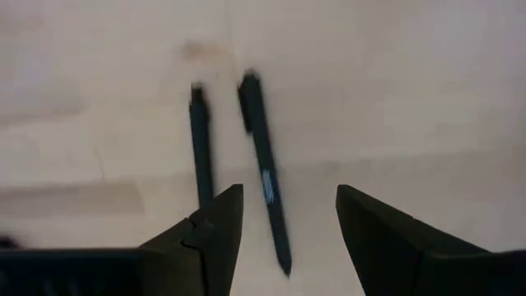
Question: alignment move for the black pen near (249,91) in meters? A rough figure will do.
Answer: 0.02 m left / 0.03 m up

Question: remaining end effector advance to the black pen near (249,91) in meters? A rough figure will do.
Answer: Approx. 0.06 m

